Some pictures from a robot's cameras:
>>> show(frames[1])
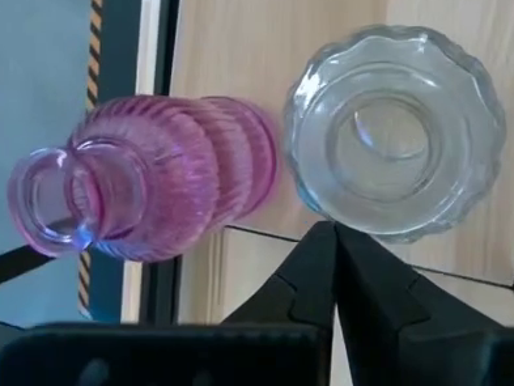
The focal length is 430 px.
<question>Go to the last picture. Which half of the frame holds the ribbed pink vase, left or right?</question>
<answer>left</answer>
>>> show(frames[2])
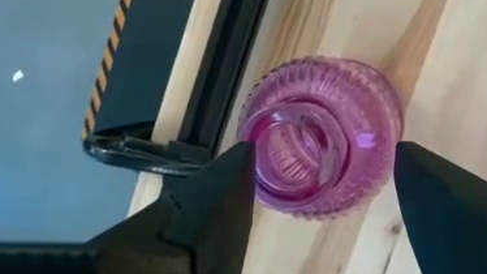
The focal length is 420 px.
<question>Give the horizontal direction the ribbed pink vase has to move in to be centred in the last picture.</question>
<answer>left</answer>
